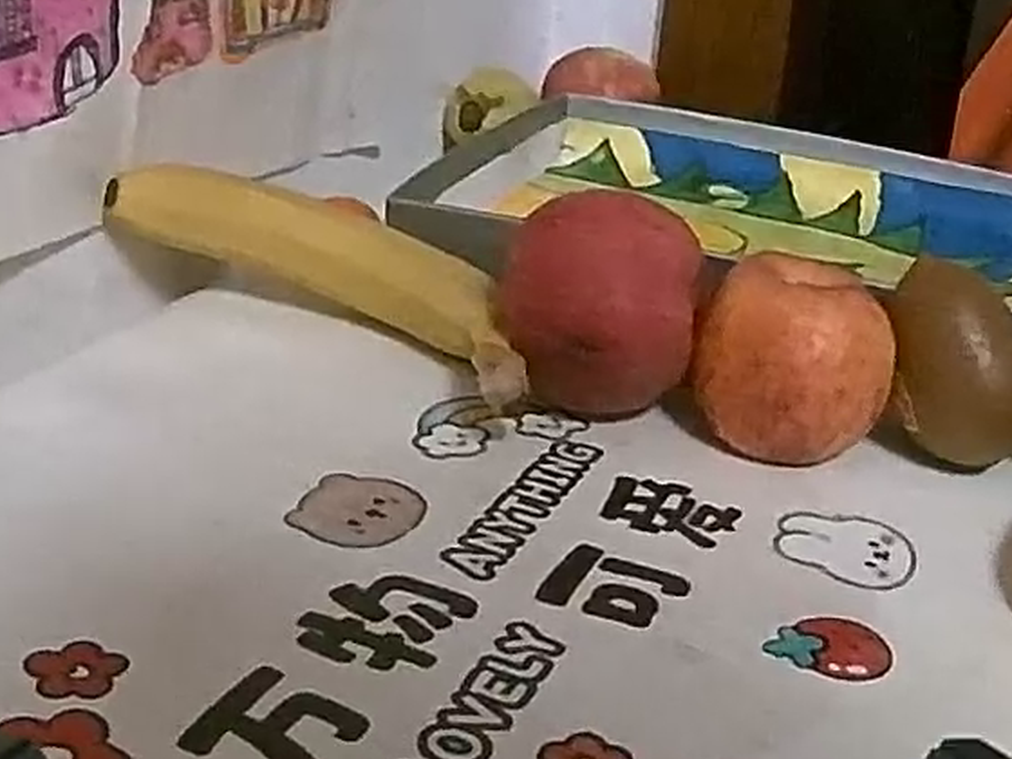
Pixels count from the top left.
What width must the gripper clear to close on the reddish fruit located at (x=597, y=275)? 2.4 inches
How far does the camera sit from the banana located at (x=365, y=268)? 18.0 inches
How far does the camera sit from the reddish fruit located at (x=597, y=275)? 15.6 inches
